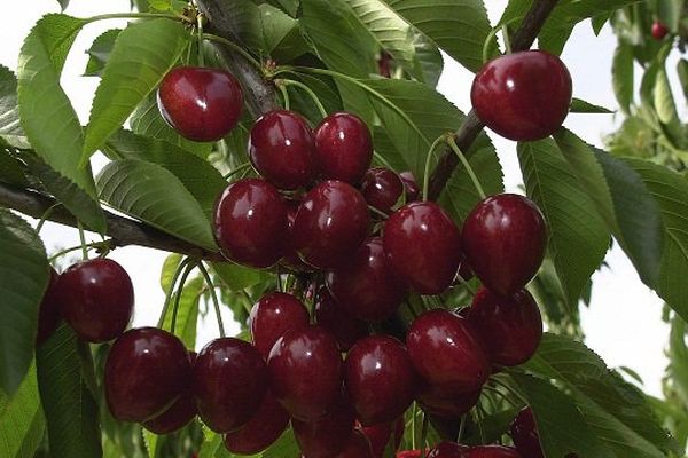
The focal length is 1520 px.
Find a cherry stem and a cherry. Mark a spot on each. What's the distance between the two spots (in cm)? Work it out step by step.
Cherry stem: pixel (213, 297), depth ≈ 43.3 cm
Cherry: pixel (505, 242), depth ≈ 37.5 cm
Gap in the image plane ≈ 7.9 cm
Depth gap = 43.3 − 37.5 = 5.8 cm
Straight-line distance = √(gap in the image plane² + depth gap²) = √(7.9² + 5.8²) = 9.8 cm
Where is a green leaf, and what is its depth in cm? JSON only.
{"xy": [564, 215], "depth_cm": 43.2}
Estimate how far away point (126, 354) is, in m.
0.392
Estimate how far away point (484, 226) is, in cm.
37.9
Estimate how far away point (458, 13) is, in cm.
44.6
